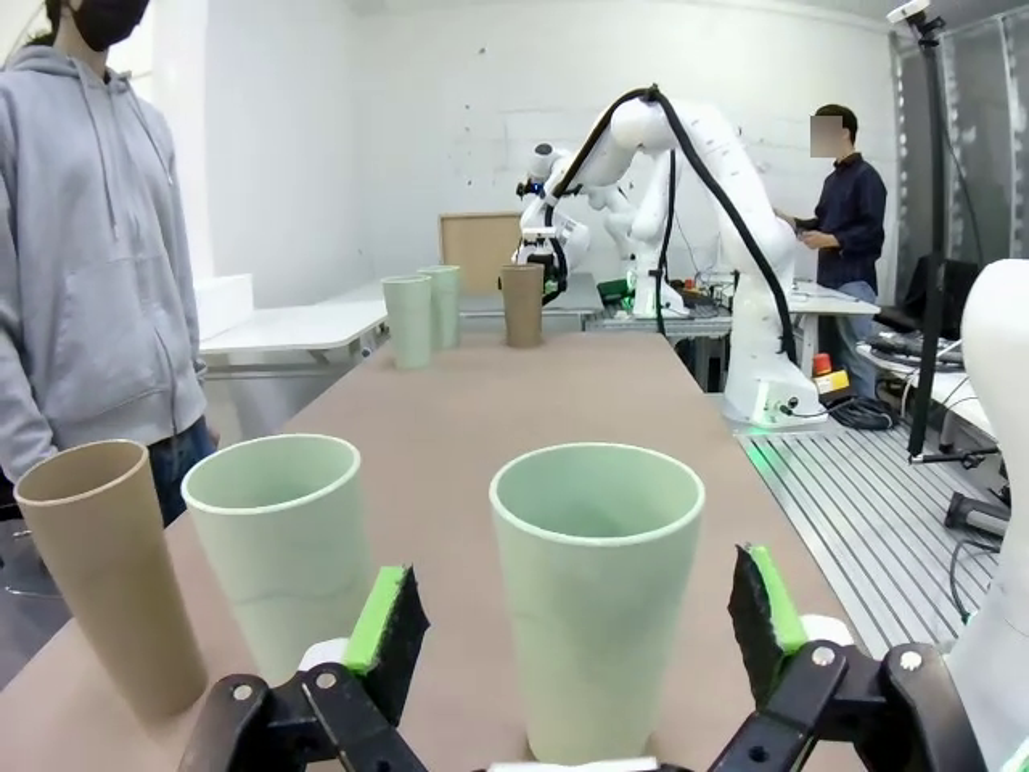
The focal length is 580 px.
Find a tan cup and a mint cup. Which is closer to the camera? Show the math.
Tan cup: pixel (87, 502), depth ≈ 22.7 cm
Mint cup: pixel (598, 521), depth ≈ 28.1 cm
Compare the depths: 22.7 < 28.1
Closer to the camera: tan cup
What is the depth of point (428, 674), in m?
0.338
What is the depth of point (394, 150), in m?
3.546
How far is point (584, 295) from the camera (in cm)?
240.6
